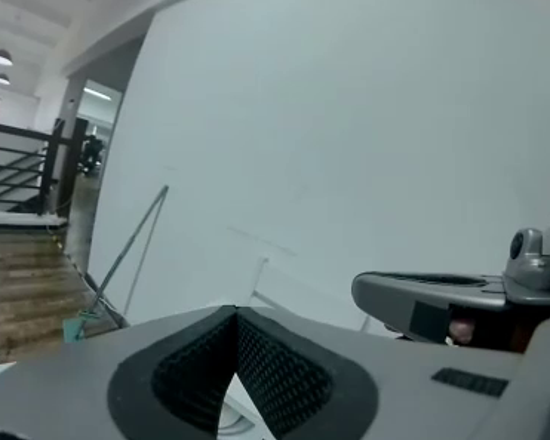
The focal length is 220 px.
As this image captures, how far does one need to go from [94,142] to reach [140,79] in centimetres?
489.1

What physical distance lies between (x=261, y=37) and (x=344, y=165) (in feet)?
2.028

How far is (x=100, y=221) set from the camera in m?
1.172

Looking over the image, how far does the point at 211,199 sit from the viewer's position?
0.812 meters

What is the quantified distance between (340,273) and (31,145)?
2.816 meters

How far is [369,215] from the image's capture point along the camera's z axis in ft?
1.977

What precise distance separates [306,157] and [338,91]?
9.21 inches

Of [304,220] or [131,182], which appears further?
[131,182]

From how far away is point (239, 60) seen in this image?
0.767 m

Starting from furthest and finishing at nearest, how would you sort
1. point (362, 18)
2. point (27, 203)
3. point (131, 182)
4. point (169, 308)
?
point (27, 203)
point (131, 182)
point (169, 308)
point (362, 18)

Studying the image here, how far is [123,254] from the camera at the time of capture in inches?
33.85

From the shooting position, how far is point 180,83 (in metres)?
0.902

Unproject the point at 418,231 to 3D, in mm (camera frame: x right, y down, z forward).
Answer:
(374, 35, 553)

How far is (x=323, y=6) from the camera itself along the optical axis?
0.623m

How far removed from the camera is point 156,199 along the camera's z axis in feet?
2.910

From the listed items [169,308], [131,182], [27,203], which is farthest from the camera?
[27,203]

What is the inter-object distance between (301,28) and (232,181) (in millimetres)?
629

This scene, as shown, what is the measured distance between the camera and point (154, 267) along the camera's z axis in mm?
934

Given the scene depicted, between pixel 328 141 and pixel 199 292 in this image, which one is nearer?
pixel 328 141

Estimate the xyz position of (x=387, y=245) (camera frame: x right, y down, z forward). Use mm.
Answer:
(299, 69, 584)

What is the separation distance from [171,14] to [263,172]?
1298 mm

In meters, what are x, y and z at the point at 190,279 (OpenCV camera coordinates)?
(-0.331, 0.244, 0.844)
